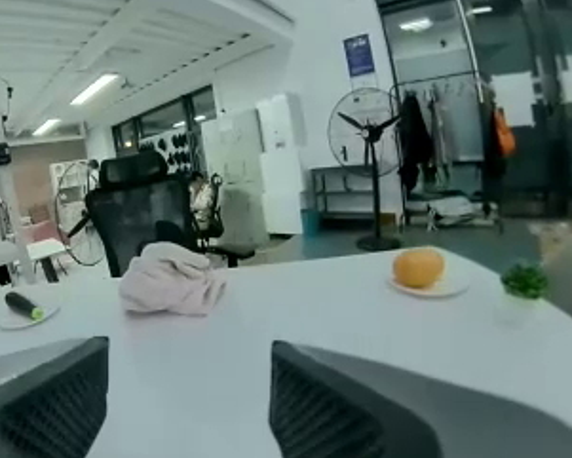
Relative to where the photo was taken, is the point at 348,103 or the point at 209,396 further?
the point at 348,103

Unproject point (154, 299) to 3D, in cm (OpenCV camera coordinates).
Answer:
(-22.1, 12.8, 45.8)

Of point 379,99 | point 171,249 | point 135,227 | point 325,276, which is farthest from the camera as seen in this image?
point 379,99

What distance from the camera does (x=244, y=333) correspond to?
1.418 ft

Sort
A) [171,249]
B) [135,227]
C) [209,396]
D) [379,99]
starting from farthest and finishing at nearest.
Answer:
1. [379,99]
2. [135,227]
3. [171,249]
4. [209,396]

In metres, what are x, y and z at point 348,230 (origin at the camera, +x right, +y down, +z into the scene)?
(0.709, 0.024, 3.399)

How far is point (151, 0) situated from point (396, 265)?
8.090 ft

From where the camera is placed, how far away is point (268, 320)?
469 millimetres

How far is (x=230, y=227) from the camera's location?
3.88 metres

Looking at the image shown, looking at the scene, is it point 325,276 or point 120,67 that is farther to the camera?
point 120,67

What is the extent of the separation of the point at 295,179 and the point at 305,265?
2.73 meters

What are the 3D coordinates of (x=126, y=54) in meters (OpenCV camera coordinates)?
(-1.871, -2.249, 2.829)

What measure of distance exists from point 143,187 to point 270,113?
246.6cm

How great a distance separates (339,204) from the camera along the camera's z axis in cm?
353.6

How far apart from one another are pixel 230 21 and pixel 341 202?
2316 mm

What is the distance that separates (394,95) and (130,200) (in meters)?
2.98

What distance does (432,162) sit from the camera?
3.13m

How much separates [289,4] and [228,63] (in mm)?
1164

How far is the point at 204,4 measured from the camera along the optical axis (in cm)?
197.3

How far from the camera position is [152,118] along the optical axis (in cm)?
478.3

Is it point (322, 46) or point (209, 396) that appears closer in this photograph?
point (209, 396)

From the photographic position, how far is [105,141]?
13.883 feet

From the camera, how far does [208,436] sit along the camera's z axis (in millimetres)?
255
